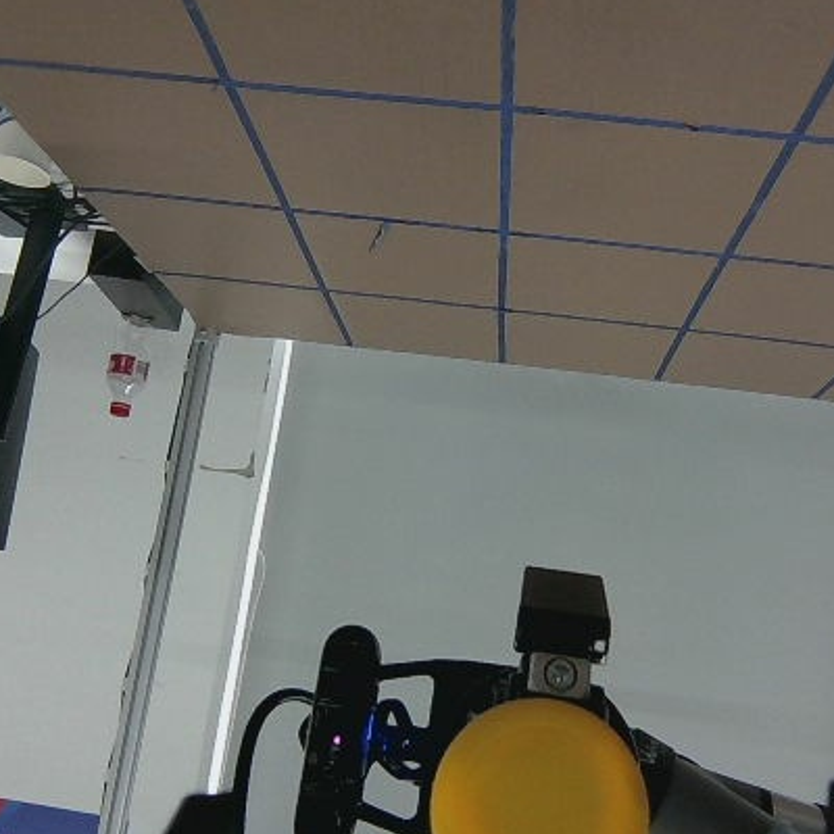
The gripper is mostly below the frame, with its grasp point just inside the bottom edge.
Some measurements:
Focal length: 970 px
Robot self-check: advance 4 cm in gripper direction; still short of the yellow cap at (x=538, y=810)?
yep
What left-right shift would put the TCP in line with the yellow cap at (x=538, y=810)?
right 11 mm
